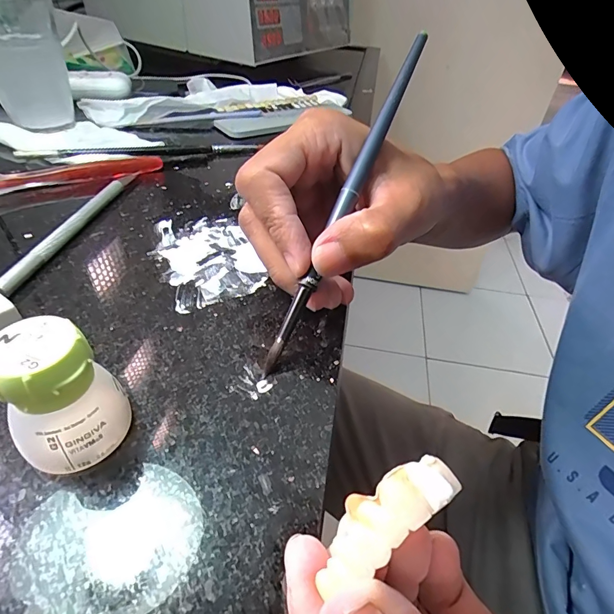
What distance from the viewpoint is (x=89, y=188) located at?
0.274 metres

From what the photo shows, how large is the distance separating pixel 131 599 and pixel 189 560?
0.051ft

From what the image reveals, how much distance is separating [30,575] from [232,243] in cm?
16.9

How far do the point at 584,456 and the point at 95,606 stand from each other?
11.41 inches

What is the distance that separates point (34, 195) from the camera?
10.31 inches

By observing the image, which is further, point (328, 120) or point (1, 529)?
point (328, 120)

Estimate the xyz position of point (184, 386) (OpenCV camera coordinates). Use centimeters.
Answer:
(-4.8, 3.1, 15.1)

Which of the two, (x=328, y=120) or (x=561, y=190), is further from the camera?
(x=561, y=190)

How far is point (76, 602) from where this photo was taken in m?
0.100

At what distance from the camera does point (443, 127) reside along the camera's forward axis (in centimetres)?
103.2

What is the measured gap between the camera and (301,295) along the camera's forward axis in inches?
6.35

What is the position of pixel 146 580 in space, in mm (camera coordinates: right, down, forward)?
(-43, 73, 104)

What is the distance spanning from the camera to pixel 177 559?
0.355 feet

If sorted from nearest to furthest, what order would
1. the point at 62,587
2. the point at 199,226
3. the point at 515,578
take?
the point at 62,587, the point at 199,226, the point at 515,578

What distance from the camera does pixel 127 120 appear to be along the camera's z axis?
1.198ft

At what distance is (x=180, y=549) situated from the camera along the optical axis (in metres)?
0.110

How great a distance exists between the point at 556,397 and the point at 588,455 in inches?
1.57

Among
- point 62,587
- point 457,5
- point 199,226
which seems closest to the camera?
point 62,587

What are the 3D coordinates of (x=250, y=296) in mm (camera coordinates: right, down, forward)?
(-28, -5, 194)

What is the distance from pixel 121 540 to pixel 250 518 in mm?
36

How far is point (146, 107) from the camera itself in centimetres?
37.1

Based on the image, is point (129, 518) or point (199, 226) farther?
point (199, 226)

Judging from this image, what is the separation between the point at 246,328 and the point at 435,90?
1.060m
